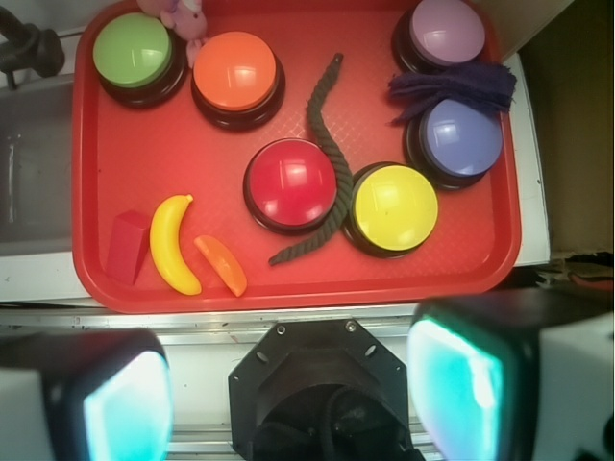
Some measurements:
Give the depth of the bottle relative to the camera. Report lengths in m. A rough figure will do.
I'd need a view that shows the bottle, and this one doesn't.
Where in the image do you see the red tray, and how far from the camera (in m)?
(288, 279), 0.29 meters
Locate the glossy yellow toy banana and estimate the distance from the camera (m).
(173, 242), 0.27 meters
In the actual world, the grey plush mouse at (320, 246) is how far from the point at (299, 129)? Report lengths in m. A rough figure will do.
I'd need a view that shows the grey plush mouse, and this one doesn't.
At which pixel can you see the red block, and how far away, in m?
(128, 246), 0.27 meters
